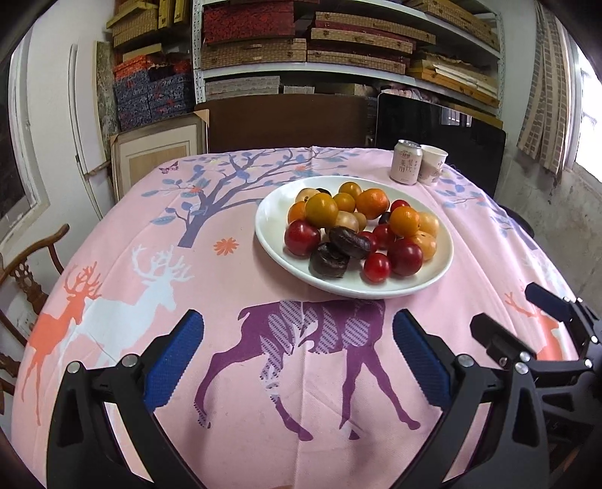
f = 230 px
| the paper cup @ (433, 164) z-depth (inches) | 16.9 |
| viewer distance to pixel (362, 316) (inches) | 8.3 |
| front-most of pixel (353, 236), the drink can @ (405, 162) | pixel (353, 236) |
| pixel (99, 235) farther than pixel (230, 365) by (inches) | 4.7 |
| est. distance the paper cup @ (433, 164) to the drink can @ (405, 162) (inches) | 3.0 |
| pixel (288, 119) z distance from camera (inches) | 41.1 |
